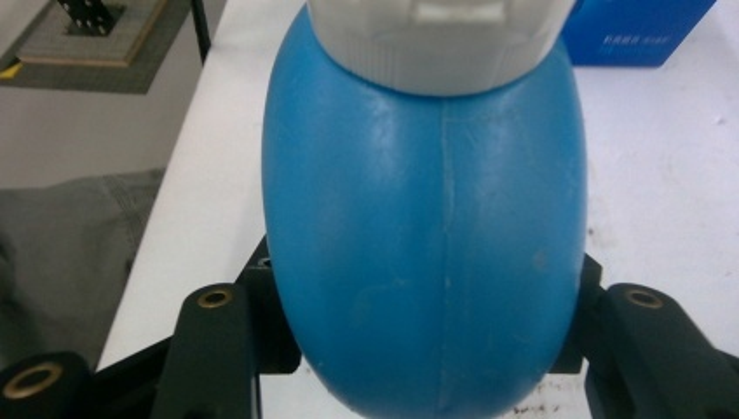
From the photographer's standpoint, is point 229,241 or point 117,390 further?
point 229,241

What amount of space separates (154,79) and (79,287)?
1.25m

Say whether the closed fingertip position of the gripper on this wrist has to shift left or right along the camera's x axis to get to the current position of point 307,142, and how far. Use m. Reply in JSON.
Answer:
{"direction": "left", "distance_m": 0.018}

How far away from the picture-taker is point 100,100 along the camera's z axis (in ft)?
4.35

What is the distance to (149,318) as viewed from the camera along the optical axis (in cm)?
22.6

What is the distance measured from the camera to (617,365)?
0.214ft

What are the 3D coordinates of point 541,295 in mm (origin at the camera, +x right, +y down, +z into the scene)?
(28, 14, 62)

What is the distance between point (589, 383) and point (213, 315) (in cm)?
7.3

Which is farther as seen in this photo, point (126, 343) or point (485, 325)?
point (126, 343)

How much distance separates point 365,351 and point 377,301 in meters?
0.01

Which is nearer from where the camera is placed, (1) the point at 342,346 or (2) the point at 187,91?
(1) the point at 342,346

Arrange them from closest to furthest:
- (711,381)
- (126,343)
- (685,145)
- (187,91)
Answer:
(711,381) < (126,343) < (685,145) < (187,91)

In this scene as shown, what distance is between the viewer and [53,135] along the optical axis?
1.26 m

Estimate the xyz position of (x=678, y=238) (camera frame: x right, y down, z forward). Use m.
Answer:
(0.196, 0.019, 0.237)

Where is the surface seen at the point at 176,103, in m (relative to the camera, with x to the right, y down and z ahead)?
(-0.662, -0.362, 1.300)

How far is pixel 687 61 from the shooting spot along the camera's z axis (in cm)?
31.2

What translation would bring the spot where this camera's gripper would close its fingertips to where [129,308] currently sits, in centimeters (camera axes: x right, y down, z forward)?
(-15.5, 5.4, 11.8)

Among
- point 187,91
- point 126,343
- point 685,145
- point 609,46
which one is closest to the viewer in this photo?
point 126,343

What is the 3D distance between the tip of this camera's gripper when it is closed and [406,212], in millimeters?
57

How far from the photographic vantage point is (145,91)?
1334mm

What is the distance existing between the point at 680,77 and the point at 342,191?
1.214ft

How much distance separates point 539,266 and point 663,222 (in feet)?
0.80

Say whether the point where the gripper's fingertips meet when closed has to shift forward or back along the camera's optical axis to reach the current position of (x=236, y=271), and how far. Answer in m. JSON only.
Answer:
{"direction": "forward", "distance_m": 0.126}

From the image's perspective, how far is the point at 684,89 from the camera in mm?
297

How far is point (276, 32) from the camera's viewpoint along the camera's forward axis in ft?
1.15

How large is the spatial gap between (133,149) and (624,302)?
141.9cm

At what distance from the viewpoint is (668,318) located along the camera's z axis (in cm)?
6.5
